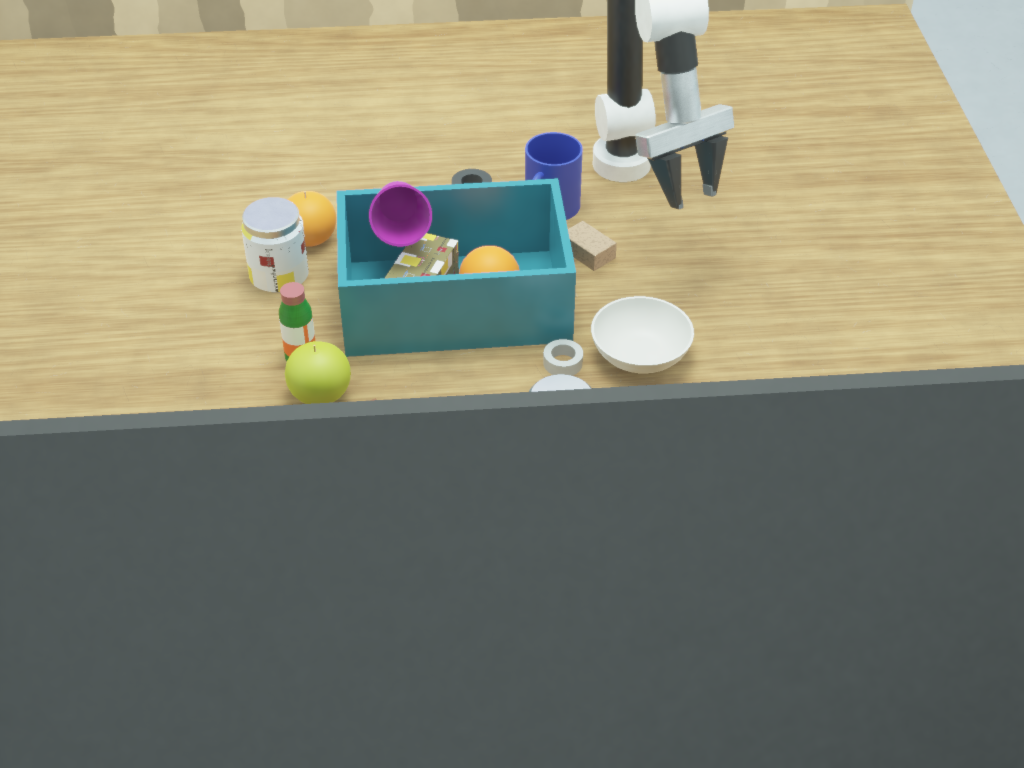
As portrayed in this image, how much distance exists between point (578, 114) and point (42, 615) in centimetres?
119.0

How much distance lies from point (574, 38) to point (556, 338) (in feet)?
2.504

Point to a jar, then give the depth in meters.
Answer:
(274, 243), 1.955 meters

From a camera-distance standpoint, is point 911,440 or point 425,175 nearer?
point 911,440

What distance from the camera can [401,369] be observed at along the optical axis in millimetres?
1911

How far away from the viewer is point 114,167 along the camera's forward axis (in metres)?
2.227

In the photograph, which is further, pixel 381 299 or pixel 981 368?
pixel 381 299

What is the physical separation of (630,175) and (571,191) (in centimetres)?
12.8

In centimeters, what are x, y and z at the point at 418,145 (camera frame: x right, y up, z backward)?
(-14.4, 36.7, -226.9)

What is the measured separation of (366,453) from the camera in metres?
1.415

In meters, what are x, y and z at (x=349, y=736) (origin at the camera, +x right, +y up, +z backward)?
(-0.193, -0.418, -1.750)

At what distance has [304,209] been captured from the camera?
2.041 meters

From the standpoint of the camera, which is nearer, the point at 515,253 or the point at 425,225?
the point at 425,225

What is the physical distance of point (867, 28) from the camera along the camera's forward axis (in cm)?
251.7

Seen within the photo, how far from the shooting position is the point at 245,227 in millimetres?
1960

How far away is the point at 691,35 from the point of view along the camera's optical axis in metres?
1.813

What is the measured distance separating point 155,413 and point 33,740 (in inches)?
21.54

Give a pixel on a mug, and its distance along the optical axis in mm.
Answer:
[557,165], 2063 mm

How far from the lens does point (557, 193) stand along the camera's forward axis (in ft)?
6.507
